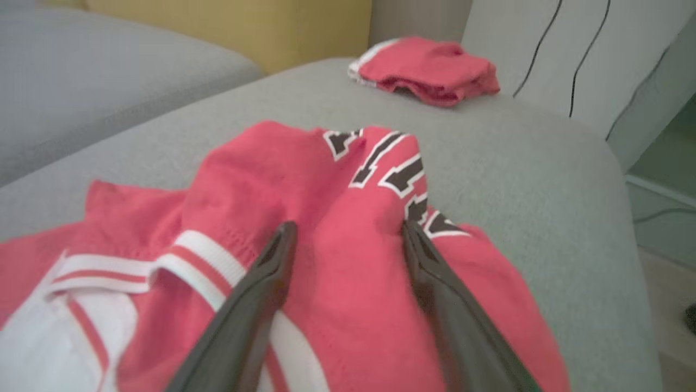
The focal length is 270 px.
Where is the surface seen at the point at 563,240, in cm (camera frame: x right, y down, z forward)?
(15.8, 2.4, 19.1)

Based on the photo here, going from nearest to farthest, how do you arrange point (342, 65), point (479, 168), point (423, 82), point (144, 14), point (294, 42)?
point (479, 168), point (423, 82), point (342, 65), point (294, 42), point (144, 14)

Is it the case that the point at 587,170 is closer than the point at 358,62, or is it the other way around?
the point at 587,170

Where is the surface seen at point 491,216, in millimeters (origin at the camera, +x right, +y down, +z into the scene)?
(107, 7, 196)

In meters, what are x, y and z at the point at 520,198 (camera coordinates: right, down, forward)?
(0.141, -0.007, 0.215)

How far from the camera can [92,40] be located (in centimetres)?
50.5

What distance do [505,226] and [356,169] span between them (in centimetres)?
13.7

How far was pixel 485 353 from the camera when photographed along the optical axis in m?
0.057

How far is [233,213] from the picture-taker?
9.5 centimetres

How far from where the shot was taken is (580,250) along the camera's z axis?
7.33 inches

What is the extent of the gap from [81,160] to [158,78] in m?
0.275

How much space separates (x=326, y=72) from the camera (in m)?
0.391

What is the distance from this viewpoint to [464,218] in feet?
0.623

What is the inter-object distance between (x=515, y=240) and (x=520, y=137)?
16.0cm

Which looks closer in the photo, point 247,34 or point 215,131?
point 215,131

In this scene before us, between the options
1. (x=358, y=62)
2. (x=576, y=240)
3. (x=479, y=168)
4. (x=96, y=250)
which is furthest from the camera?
(x=358, y=62)

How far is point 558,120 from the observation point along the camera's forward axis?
0.339 metres

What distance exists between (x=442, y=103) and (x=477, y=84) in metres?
0.081

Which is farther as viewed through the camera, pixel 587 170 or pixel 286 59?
pixel 286 59

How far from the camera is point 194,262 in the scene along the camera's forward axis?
0.283 feet

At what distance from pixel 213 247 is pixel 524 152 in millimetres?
293

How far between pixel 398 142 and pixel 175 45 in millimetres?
631

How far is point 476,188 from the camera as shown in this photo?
8.48 inches
